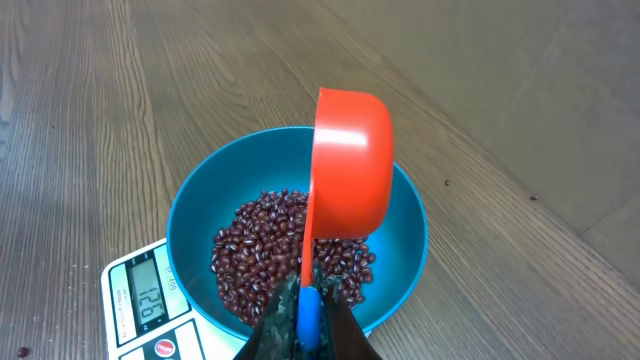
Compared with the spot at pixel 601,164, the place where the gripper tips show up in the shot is lower.
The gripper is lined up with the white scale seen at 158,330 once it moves 12cm to the left and 13cm down.
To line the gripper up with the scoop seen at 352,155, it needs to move 1cm to the right.
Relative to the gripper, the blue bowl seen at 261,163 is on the left.
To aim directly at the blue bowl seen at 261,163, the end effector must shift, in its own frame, down.
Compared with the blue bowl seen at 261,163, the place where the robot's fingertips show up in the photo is lower.
